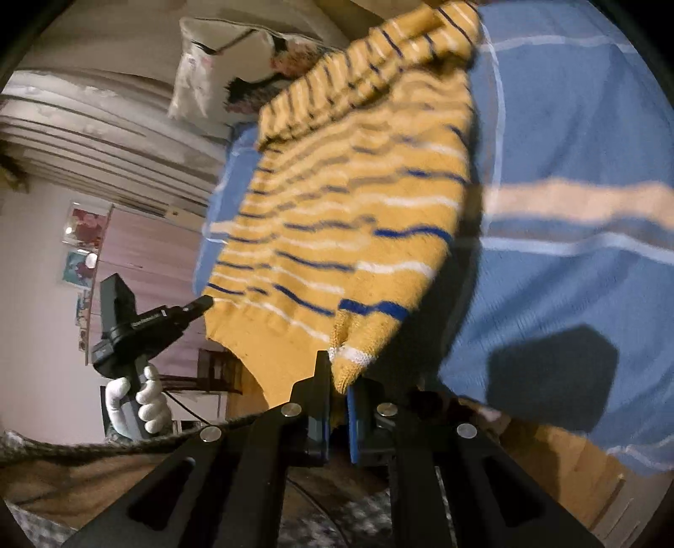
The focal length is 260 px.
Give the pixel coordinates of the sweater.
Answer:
[349,202]

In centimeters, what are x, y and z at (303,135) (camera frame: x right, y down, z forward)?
(-4.3, -22.7, 33.2)

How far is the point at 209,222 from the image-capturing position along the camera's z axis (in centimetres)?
61.3

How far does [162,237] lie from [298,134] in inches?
68.56

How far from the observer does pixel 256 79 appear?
0.379 metres

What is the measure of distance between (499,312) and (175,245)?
6.634 feet

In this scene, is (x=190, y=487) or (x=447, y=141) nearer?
(x=190, y=487)

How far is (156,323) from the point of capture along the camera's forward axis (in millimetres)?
243

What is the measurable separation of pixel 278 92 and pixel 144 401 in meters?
0.612

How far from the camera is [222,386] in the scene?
1.768m

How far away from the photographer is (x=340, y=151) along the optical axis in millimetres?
253

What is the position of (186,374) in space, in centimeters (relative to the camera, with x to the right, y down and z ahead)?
(-114.2, 66.1, 171.1)

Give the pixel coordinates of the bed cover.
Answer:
(581, 147)

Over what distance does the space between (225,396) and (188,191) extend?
158.7 centimetres

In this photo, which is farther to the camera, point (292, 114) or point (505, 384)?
point (292, 114)

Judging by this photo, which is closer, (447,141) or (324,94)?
(447,141)

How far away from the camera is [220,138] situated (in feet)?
2.124

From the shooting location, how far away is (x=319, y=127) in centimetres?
30.6

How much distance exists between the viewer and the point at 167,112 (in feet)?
1.637
